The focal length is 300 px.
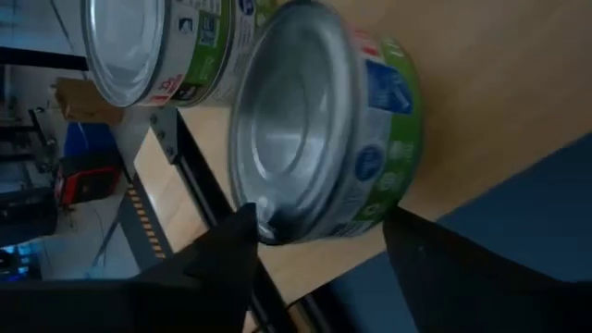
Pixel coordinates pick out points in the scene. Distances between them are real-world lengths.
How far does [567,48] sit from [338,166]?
0.08m

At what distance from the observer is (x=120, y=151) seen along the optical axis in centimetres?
249.1

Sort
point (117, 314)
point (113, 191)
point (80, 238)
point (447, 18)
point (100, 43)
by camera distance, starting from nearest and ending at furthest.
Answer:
point (117, 314), point (447, 18), point (100, 43), point (113, 191), point (80, 238)

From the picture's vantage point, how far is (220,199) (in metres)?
0.27

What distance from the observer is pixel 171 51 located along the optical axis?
0.12m

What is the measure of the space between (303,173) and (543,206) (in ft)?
0.39

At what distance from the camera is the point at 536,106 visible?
97mm

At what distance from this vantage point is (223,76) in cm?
14.4

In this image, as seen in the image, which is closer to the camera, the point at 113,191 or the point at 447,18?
the point at 447,18

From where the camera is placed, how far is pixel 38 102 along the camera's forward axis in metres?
3.30

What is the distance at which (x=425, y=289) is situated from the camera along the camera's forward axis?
8.0 cm

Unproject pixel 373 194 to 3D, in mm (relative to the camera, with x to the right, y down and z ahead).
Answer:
(23, 8, 93)

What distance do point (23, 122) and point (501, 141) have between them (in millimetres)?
4470

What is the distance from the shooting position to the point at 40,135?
3295 mm

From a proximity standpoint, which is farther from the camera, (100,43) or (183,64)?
(100,43)

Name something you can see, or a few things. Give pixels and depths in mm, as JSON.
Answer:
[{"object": "green-labelled tin", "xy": [325, 120], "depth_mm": 85}]

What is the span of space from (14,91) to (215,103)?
5.11 meters

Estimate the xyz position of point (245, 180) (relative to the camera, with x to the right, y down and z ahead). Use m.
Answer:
(-0.020, 0.005, 0.116)
